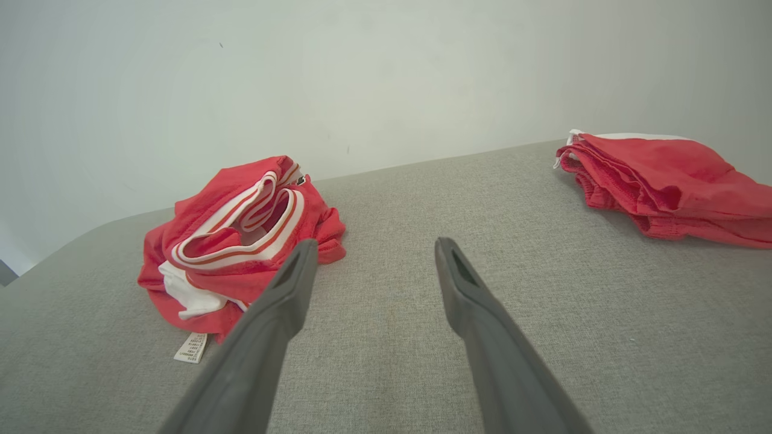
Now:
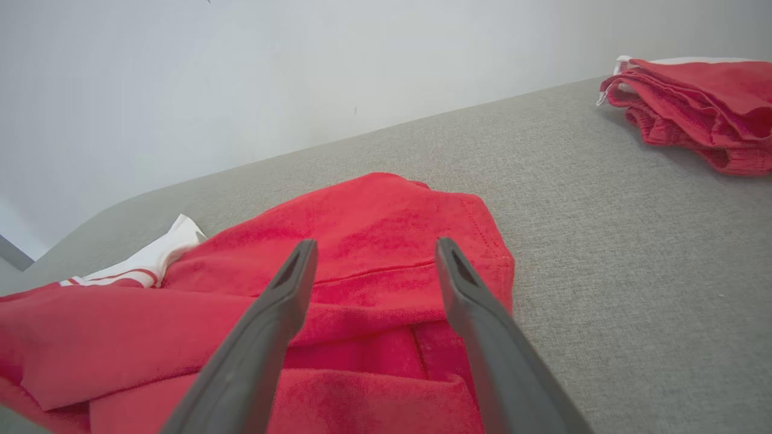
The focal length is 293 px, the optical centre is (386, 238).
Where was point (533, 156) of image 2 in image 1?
[495, 210]
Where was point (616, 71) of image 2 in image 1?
[569, 141]
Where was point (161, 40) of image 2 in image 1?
[173, 75]
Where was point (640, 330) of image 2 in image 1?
[564, 365]
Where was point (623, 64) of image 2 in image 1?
[574, 136]
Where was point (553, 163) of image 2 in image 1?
[511, 217]
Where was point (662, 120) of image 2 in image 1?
[599, 188]
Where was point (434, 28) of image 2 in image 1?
[422, 86]
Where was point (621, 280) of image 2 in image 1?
[553, 323]
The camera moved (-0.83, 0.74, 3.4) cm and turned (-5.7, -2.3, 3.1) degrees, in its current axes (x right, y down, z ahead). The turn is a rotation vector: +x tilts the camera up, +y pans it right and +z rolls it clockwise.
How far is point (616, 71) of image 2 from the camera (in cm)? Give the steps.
Match in image 1: (569, 141)
Lens distortion: too large to triangulate
Estimated depth ≈ 26.0 cm
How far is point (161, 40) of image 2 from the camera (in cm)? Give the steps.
Match in image 1: (173, 75)
Lens distortion: too large to triangulate
Estimated depth ≈ 52.9 cm
